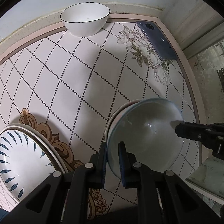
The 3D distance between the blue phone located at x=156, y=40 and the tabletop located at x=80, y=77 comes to 0.227 m.
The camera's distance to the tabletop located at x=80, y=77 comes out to 0.190 m.
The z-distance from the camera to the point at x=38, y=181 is 0.150 m.
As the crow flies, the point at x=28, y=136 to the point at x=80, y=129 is 0.094 m.
